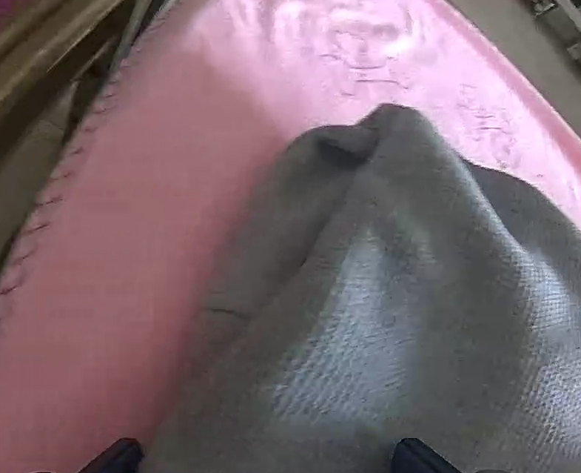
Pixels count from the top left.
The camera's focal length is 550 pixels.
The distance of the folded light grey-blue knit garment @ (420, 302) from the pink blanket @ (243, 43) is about 150 millimeters.
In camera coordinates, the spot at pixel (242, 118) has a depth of 223 millimeters.
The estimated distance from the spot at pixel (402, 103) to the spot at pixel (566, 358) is 184 millimeters.
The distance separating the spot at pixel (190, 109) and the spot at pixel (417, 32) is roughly 220 millimeters.
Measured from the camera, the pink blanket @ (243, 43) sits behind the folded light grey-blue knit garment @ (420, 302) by 83 millimeters.
